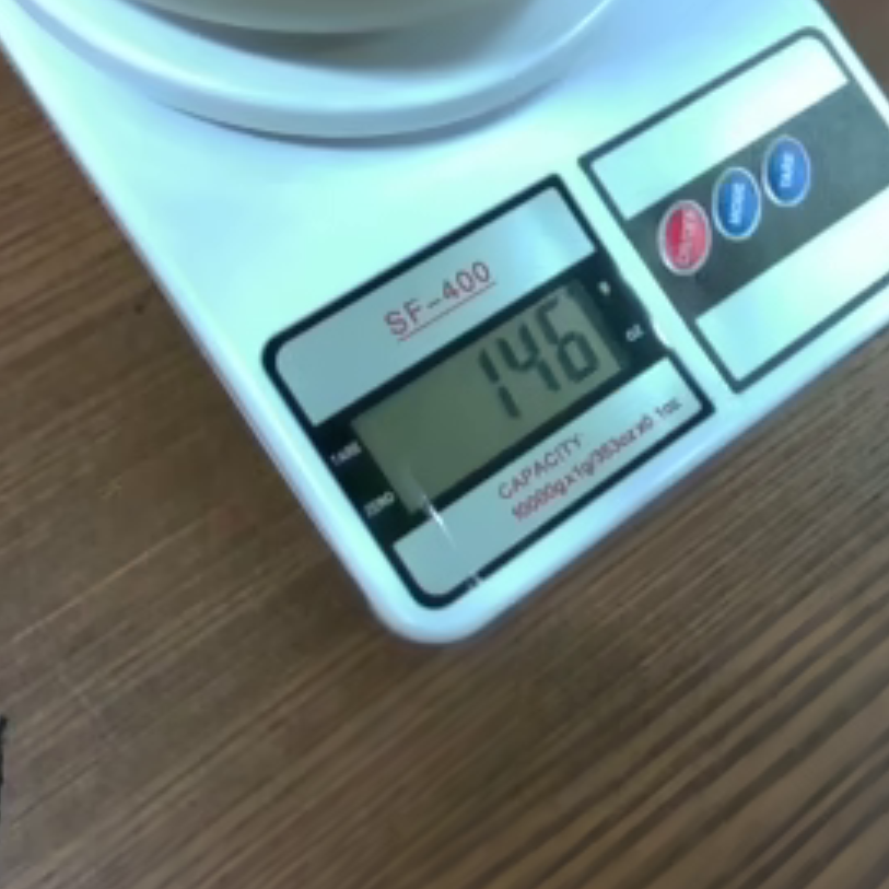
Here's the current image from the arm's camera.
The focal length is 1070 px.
Relative to the photo, should the scale at x=526, y=227 be pushed down or up so it arrives at the display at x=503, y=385?

down

Is the display over 0.9 cm wide?

yes

